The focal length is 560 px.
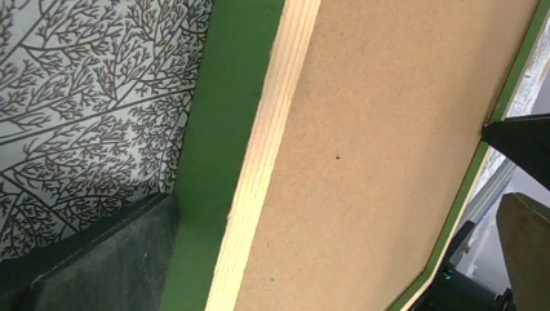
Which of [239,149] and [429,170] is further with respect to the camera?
[429,170]

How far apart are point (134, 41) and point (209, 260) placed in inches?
2.47

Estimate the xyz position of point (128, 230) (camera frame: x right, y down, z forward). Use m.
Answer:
(-0.030, 0.015, 0.120)

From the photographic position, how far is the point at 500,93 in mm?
415

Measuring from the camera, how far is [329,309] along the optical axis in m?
0.303

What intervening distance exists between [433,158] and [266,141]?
0.221 m

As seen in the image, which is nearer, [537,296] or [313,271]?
[537,296]

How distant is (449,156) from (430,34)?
0.152 metres

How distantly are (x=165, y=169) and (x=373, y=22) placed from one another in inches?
3.61

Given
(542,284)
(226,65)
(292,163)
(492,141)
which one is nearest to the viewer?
(542,284)

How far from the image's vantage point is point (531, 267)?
11.8cm

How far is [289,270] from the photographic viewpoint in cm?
23.1

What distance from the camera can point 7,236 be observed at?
0.395 feet

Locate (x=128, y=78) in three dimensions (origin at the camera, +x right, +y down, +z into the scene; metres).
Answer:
(-0.031, -0.017, 0.125)

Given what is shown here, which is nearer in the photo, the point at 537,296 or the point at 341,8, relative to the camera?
the point at 537,296

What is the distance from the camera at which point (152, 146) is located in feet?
0.464

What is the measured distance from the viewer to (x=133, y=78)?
126mm

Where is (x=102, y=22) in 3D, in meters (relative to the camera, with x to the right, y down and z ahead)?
(-0.033, -0.026, 0.113)

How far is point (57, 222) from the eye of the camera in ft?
0.424

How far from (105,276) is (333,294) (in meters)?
0.202

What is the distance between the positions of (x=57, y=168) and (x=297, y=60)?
59 millimetres

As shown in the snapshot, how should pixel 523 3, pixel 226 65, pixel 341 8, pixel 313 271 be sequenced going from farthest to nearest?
pixel 523 3 > pixel 313 271 > pixel 341 8 > pixel 226 65

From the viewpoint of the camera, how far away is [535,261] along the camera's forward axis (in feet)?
0.378
